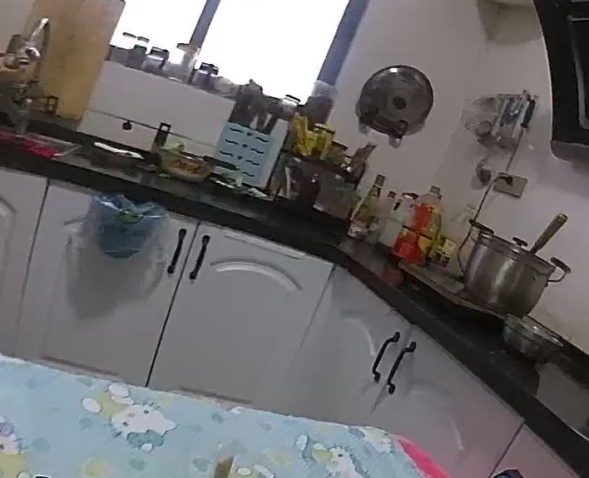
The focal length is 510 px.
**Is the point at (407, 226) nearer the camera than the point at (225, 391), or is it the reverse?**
That would be the point at (225, 391).

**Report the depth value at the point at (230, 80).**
That's 1.88 m.

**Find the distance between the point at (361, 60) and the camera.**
1.97 m, roughly.

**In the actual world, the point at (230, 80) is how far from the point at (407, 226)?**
Around 0.85 m.

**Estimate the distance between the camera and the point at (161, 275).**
That's 1.34 m.

